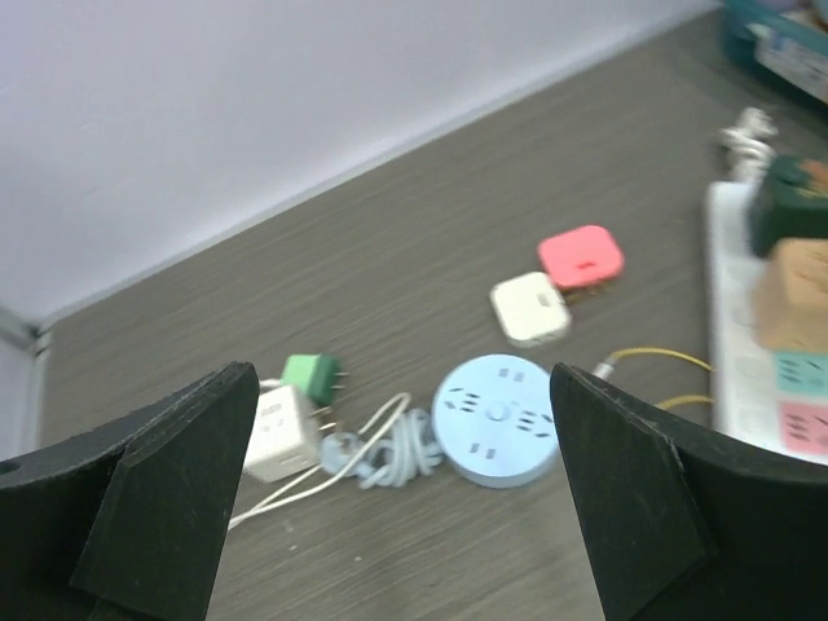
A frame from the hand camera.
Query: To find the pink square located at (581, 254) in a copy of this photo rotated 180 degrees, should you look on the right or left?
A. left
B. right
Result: A.
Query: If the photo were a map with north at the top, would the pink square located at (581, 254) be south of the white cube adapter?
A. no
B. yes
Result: A.
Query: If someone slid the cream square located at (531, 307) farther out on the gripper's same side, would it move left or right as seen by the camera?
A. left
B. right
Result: B.
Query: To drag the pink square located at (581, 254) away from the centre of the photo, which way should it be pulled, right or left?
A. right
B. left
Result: A.
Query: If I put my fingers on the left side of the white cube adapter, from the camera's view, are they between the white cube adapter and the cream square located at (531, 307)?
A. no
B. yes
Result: A.
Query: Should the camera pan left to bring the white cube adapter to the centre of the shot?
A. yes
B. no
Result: A.
